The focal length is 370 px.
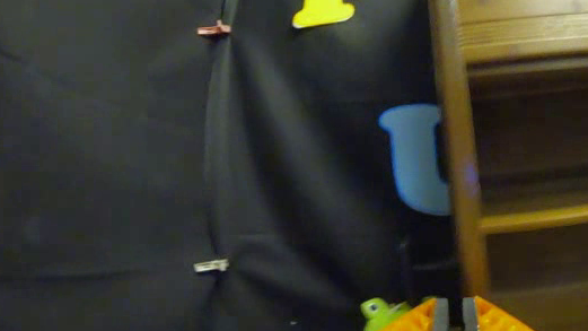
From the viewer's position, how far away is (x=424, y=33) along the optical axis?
83.5 cm

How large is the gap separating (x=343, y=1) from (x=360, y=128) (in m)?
0.429

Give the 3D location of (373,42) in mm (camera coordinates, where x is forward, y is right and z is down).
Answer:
(892, 193, -369)

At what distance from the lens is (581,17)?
312mm

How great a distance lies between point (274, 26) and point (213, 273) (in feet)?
2.555

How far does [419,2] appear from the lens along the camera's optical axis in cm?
84.7

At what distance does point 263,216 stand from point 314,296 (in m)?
0.273

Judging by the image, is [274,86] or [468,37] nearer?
[468,37]

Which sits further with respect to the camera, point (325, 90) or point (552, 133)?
point (325, 90)

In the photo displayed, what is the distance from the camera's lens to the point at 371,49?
2.925 ft

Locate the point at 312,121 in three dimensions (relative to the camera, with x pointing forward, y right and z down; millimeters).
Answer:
(950, 46, -129)

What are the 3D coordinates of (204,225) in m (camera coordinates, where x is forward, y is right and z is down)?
(0.905, -0.239, 0.170)

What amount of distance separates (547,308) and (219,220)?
812 millimetres

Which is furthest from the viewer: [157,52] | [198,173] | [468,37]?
[198,173]

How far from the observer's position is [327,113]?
0.931 m

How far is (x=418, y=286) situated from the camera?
33.18 inches

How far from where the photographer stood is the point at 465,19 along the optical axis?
0.395 m

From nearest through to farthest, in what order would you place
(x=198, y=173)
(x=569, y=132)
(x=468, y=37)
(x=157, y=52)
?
1. (x=468, y=37)
2. (x=569, y=132)
3. (x=157, y=52)
4. (x=198, y=173)

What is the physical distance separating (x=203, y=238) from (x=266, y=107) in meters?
0.415

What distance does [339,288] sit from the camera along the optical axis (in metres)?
0.921

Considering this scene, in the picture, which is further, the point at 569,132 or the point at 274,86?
the point at 274,86

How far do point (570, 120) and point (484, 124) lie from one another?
192 millimetres

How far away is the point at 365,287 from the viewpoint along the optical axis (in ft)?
2.917
